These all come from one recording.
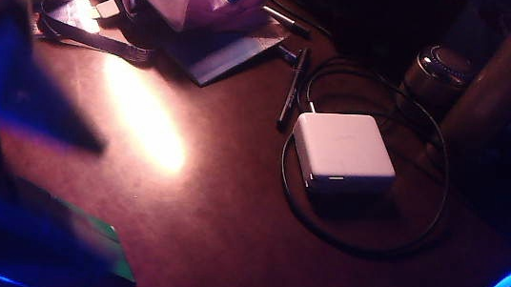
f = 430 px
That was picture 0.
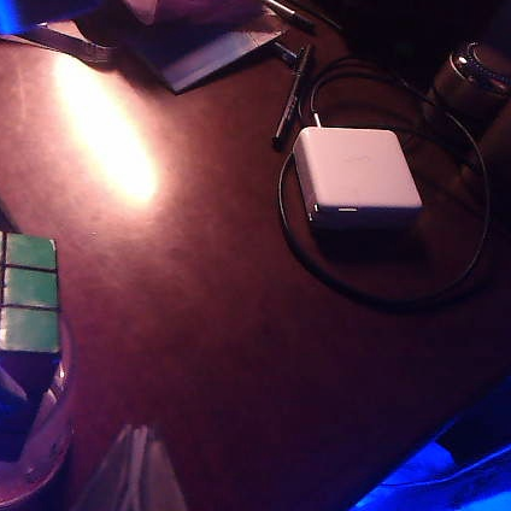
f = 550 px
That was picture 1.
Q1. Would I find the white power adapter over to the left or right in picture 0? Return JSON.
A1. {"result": "right"}

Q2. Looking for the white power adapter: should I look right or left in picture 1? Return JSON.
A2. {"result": "right"}

